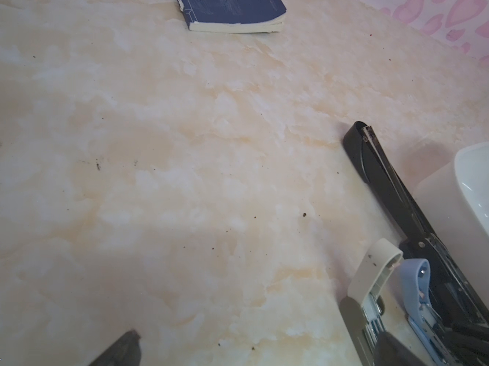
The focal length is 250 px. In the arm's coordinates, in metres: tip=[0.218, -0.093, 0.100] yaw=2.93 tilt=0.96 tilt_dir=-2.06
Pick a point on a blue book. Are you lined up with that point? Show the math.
Blue book: at (231, 9)
Going straight down, the gripper lands at: (204, 339)
Gap right in the image ≈ 0.004 m
Gap up in the image ≈ 0.337 m
Image right, in the arm's axes = (cos(yaw), sin(yaw)) = (cos(2.93), sin(2.93)) = (-0.978, 0.210)
Image up, in the arm's axes = (-sin(yaw), cos(yaw)) = (-0.210, -0.978)
Move = gap right × image right + gap up × image up = 0.004 × (-0.978, 0.210) + 0.337 × (-0.210, -0.978) = (-0.075, -0.329) m
Goal = tip + move = (0.218, -0.093) + (-0.075, -0.329) = (0.143, -0.422) m
Distance to move = √((-0.075)² + (-0.329)²) = 0.337 m
Lined up (within 0.02 m)? 0.337 ≥ 0.02, so no
